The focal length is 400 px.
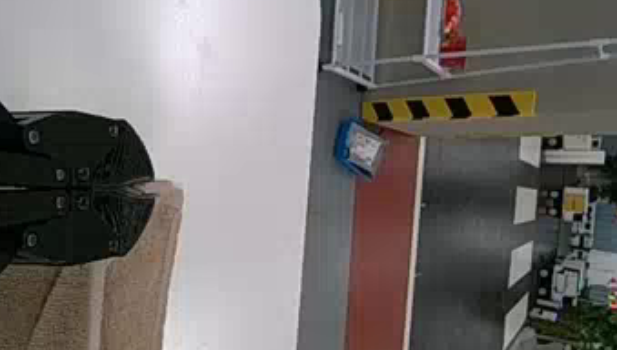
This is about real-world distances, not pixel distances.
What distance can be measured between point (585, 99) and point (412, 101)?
677 mm

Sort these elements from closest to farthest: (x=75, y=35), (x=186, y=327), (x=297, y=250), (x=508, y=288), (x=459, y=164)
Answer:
1. (x=75, y=35)
2. (x=186, y=327)
3. (x=297, y=250)
4. (x=459, y=164)
5. (x=508, y=288)

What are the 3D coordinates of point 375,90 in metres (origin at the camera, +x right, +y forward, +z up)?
(0.340, 2.053, 0.432)

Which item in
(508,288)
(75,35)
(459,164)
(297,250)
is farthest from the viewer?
(508,288)

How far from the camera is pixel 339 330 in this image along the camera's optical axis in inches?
84.62

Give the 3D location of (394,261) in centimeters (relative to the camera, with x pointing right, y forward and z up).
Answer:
(57.2, 267.6, -58.3)

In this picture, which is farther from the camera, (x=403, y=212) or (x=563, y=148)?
(x=563, y=148)

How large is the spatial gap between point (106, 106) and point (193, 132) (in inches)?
2.96

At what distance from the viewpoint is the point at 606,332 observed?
282.87 inches

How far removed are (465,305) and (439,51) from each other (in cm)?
324.9

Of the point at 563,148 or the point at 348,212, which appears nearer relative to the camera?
the point at 348,212

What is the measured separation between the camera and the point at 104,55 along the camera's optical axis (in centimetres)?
26.8

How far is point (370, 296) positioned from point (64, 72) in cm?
239.6

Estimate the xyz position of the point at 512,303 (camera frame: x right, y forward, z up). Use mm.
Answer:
(3078, 6072, -1948)

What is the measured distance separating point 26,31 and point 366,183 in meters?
2.135

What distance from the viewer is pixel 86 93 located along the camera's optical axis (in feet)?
0.849

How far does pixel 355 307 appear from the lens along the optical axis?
2290 millimetres

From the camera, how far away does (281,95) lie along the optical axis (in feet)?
1.339

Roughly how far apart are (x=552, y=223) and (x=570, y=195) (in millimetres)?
902

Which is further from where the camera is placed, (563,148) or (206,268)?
(563,148)

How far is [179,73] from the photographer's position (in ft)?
1.036

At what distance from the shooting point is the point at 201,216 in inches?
13.28

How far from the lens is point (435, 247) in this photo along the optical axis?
331.3 centimetres
